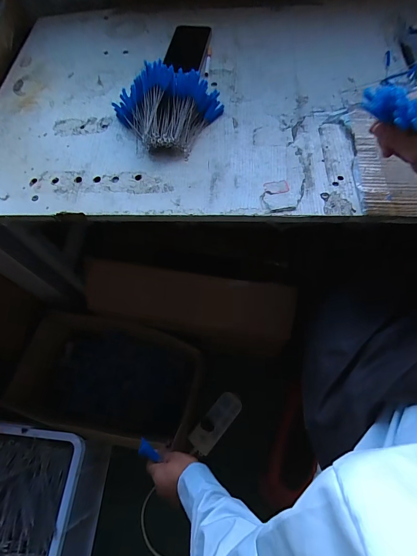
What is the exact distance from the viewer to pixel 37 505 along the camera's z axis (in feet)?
2.178

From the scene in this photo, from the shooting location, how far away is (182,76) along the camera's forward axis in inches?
18.98

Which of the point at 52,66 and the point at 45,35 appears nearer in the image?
the point at 52,66

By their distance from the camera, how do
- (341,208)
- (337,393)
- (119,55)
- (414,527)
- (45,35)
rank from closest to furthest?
1. (414,527)
2. (337,393)
3. (341,208)
4. (119,55)
5. (45,35)

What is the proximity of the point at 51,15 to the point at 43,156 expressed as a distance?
0.583m

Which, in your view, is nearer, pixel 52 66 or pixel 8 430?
pixel 52 66

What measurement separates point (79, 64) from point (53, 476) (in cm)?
91.1

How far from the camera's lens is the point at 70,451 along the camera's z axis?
71.7cm

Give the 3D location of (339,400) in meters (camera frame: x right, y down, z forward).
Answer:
(0.168, 0.156, 0.389)

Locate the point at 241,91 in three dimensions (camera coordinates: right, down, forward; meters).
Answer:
(0.060, -0.337, 0.549)

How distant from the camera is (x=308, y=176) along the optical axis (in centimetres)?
46.6

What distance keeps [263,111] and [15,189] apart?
17.39 inches

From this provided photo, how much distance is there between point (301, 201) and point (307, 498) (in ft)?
1.231

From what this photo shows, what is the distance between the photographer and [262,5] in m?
0.644

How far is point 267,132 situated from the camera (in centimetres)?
51.0

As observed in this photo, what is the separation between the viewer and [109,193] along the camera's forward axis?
0.476 m

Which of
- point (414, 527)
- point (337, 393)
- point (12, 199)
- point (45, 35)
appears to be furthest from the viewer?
point (45, 35)

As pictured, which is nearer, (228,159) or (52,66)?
(228,159)

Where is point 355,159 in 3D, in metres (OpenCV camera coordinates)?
(0.231, -0.187, 0.477)

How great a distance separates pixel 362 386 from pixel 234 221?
0.280 meters

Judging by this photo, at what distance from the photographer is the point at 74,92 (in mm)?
602

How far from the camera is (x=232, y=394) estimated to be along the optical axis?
901mm

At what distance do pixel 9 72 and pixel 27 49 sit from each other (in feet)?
0.244
